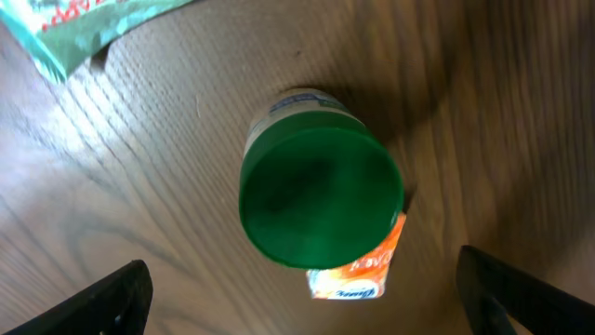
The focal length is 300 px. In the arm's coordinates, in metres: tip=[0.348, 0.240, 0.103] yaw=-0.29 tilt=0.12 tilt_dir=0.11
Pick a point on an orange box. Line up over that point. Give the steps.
Orange box: pixel (350, 282)
Going straight down, the gripper lands at: (286, 226)
Error right in the picture ≈ 0.048 m
Error up in the picture ≈ -0.083 m
Picture right, in the arm's axes = (cos(yaw), sin(yaw)) = (cos(-0.29), sin(-0.29)) = (0.958, -0.286)
Picture up, in the arm's axes = (-sin(yaw), cos(yaw)) = (0.286, 0.958)
Move = error right · picture right + error up · picture up = 0.048 · (0.958, -0.286) + (-0.083) · (0.286, 0.958) = (0.022, -0.093) m
Goal = tip + move = (0.348, 0.240) + (0.022, -0.093) = (0.370, 0.147) m
Length of the move = √(0.022² + (-0.093)²) = 0.096 m
Already lined up (within 0.02 m)? 0.096 ≥ 0.02, so no
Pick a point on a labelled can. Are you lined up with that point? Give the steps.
Labelled can: pixel (323, 194)
Going straight down, the gripper lands at: (286, 226)
Error right in the picture ≈ 0.014 m
Error up in the picture ≈ 0.013 m
Picture right, in the arm's axes = (cos(yaw), sin(yaw)) = (cos(-0.29), sin(-0.29)) = (0.958, -0.286)
Picture up, in the arm's axes = (-sin(yaw), cos(yaw)) = (0.286, 0.958)
Move = error right · picture right + error up · picture up = 0.014 · (0.958, -0.286) + 0.013 · (0.286, 0.958) = (0.017, 0.008) m
Goal = tip + move = (0.348, 0.240) + (0.017, 0.008) = (0.365, 0.248) m
Length of the move = √(0.017² + 0.008²) = 0.019 m
Lined up (within 0.02 m)? 0.019 < 0.02, so yes
